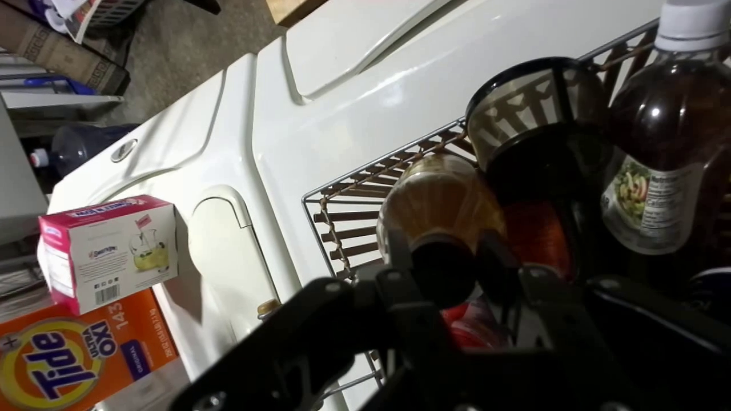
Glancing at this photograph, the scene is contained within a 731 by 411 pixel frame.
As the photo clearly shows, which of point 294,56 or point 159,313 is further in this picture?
point 159,313

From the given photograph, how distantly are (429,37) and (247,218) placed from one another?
319mm

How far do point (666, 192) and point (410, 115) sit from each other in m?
0.244

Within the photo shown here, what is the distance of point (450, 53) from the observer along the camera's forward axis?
0.399 m

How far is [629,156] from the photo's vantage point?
9.84 inches

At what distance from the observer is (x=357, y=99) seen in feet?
1.501

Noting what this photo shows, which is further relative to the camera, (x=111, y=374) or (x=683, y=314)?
(x=111, y=374)

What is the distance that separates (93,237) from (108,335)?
184mm

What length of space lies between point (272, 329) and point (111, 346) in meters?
0.663

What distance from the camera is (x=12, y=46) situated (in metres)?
1.796

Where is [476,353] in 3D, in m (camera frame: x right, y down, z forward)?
(0.025, 0.034, 0.098)

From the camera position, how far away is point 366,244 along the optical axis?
1.333ft

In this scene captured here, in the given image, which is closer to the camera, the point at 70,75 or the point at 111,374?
the point at 111,374

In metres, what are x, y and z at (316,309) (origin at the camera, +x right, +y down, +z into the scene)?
(-0.014, 0.026, 0.109)

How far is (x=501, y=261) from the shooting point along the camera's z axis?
0.140 metres

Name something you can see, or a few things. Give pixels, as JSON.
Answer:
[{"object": "bottle", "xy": [439, 194]}]

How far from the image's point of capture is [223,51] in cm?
165.6

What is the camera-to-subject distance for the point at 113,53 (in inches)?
77.87
